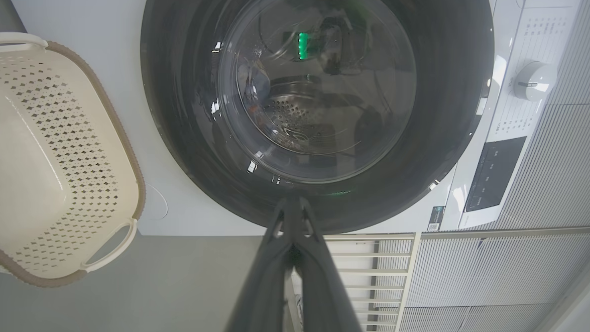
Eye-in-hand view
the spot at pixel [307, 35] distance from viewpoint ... 13.1in
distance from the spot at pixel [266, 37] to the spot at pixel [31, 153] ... 15.9in
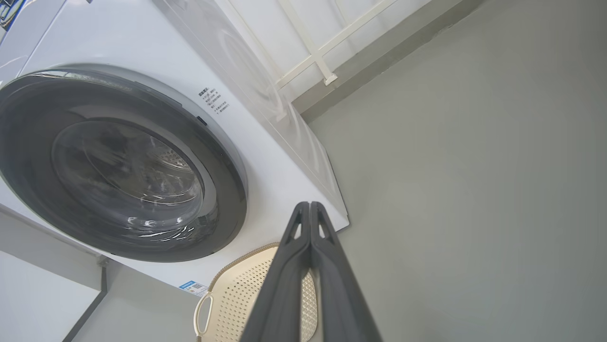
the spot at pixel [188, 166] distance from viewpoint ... 18.3in
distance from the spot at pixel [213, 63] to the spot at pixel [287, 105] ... 12.7in
